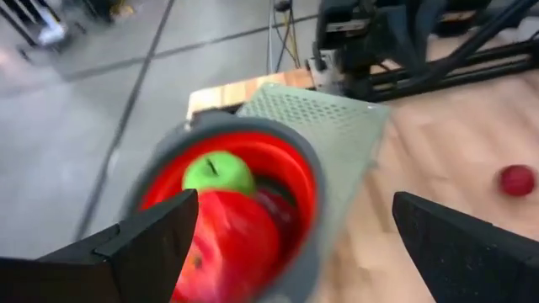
L/R of the large red apple at (232, 253) w.r.t. gripper ... left
forward distance from fingertips along the gripper's axis to the large red apple at (232, 253) ... 0.07 m
TCP approach distance the green apple at (217, 171) ... 0.16 m
the large red apple at (232, 253) vertical offset from gripper line, end-effector frame ... down 0.08 m
the green apple at (217, 171) L/R of the jaws ... left
